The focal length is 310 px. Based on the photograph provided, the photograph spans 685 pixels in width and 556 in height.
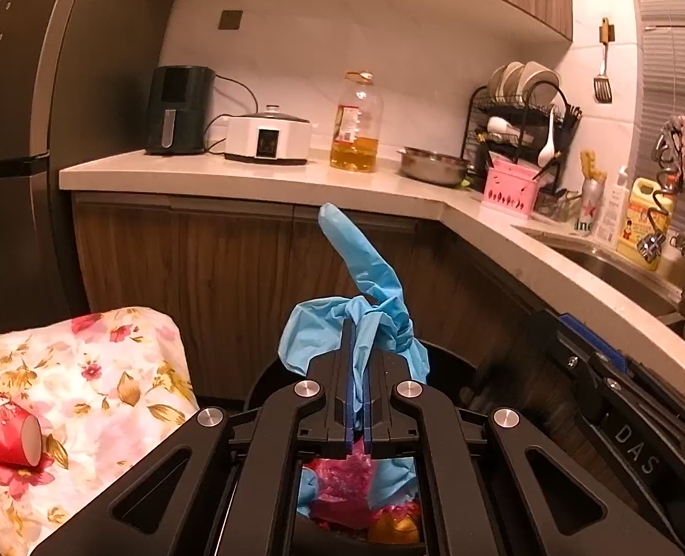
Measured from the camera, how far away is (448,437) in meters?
0.064

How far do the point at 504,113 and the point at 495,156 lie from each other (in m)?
0.180

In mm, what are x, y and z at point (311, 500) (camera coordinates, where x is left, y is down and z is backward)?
(35, 231, -259)

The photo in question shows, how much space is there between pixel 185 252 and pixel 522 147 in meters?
1.046

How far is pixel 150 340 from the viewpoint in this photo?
336 mm

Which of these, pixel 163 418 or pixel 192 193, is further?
pixel 192 193

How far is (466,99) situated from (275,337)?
1.201 meters

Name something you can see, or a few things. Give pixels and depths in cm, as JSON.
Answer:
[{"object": "floral cloth", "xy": [108, 361], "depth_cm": 29.2}, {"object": "knotted blue glove", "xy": [363, 280], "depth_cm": 14.1}, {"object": "black bin", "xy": [444, 361], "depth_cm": 30.6}, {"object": "L-shaped counter", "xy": [414, 194], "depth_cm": 70.5}]

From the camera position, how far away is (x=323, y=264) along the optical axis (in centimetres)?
73.4

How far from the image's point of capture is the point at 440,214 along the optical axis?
68.2 centimetres

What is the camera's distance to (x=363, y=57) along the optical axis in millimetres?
982

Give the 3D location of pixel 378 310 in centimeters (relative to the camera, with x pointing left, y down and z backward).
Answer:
(-1.4, 1.3, -12.6)

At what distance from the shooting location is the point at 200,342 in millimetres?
784

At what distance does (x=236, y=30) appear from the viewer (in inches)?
33.68

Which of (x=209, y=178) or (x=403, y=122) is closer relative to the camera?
(x=209, y=178)

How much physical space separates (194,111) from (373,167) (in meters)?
0.633

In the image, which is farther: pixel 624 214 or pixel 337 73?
pixel 337 73

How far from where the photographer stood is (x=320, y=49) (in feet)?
3.105
